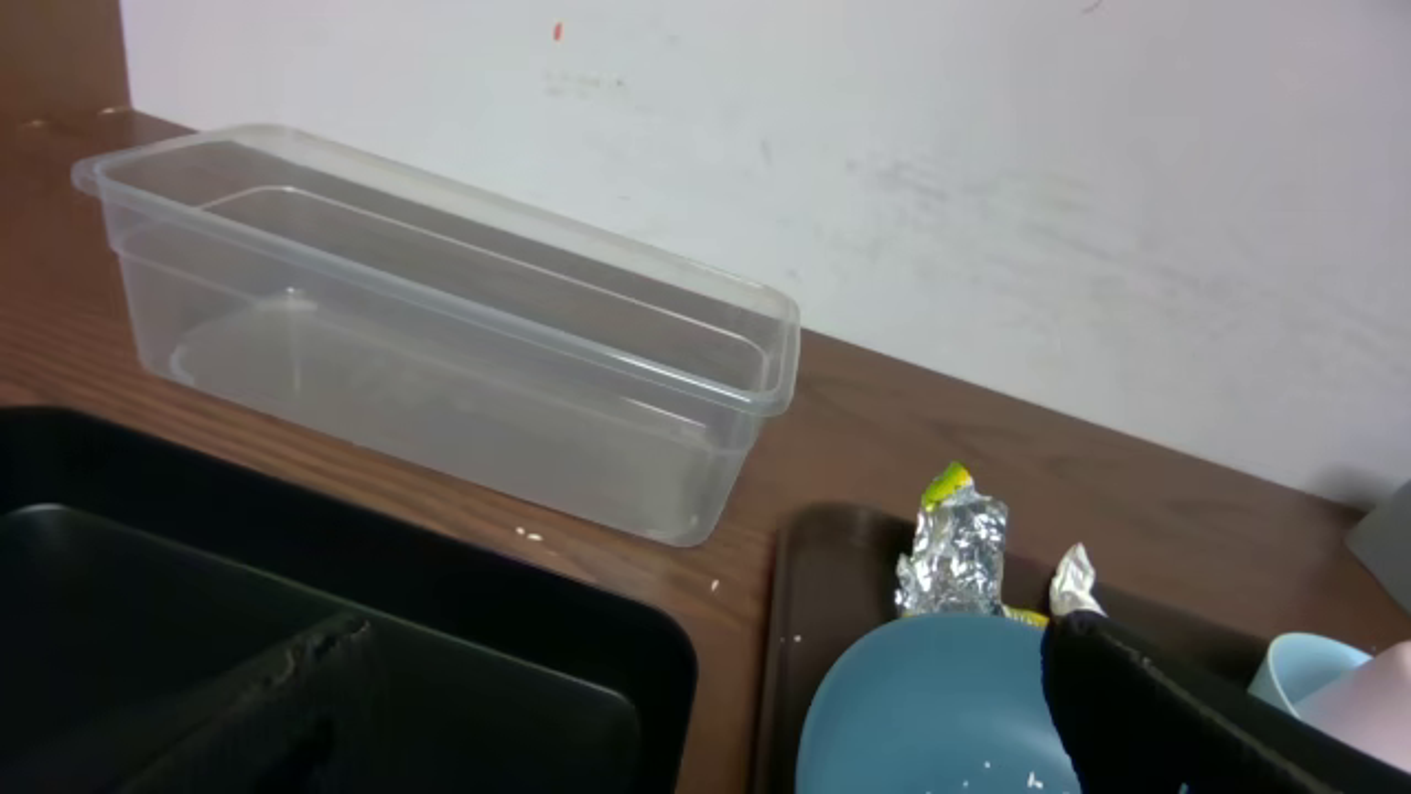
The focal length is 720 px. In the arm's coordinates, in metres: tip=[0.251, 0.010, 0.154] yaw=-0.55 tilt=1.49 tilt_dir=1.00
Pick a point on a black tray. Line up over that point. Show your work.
Black tray: at (179, 561)
Where the gripper would land: below the picture
Error right in the picture: about -0.158 m
Error up in the picture: about 0.132 m
Picture right, in the arm's axes = (cos(yaw), sin(yaw)) = (cos(-0.55), sin(-0.55)) = (0.853, -0.523)
Picture up, in the arm's axes = (-sin(yaw), cos(yaw)) = (0.523, 0.853)
Move = error right * picture right + error up * picture up = -0.158 * (0.853, -0.523) + 0.132 * (0.523, 0.853) = (-0.066, 0.195) m
Goal = tip + move = (0.251, 0.010) + (-0.066, 0.195) = (0.185, 0.205) m
Distance to move = sqrt((-0.066)^2 + 0.195^2) = 0.206 m
Already lined up (within 0.02 m)? 0.206 >= 0.02, so no
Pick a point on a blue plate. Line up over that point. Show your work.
Blue plate: at (929, 720)
Where the gripper would land: below the picture
Error right in the picture: about 0.136 m
Error up in the picture: about 0.115 m
Picture right, in the arm's axes = (cos(yaw), sin(yaw)) = (cos(-0.55), sin(-0.55)) = (0.853, -0.523)
Picture up, in the arm's axes = (-sin(yaw), cos(yaw)) = (0.523, 0.853)
Move = error right * picture right + error up * picture up = 0.136 * (0.853, -0.523) + 0.115 * (0.523, 0.853) = (0.176, 0.027) m
Goal = tip + move = (0.251, 0.010) + (0.176, 0.027) = (0.427, 0.037) m
Distance to move = sqrt(0.176^2 + 0.027^2) = 0.178 m
Already lined up (within 0.02 m)? 0.178 >= 0.02, so no
